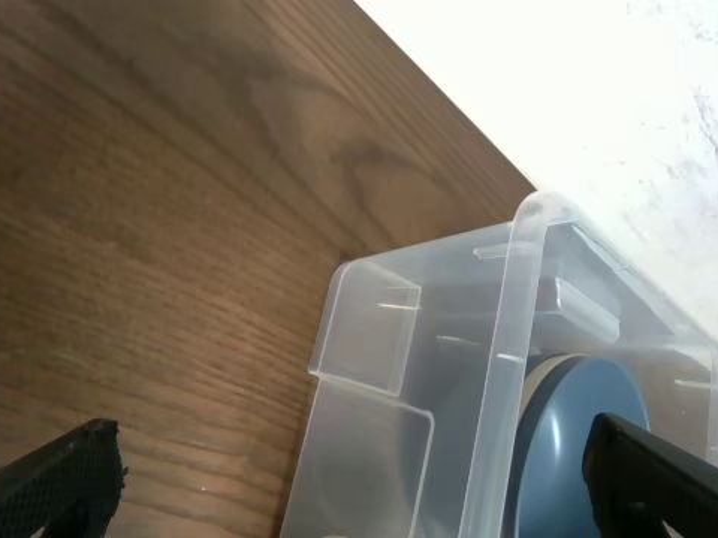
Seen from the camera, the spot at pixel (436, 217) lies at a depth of 362 mm.
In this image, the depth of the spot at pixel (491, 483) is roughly 167 mm.
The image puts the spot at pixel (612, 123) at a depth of 355 mm.
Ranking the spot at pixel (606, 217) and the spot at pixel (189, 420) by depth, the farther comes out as the spot at pixel (606, 217).
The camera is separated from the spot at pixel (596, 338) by 312 mm.
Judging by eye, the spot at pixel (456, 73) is 355 mm from the camera.
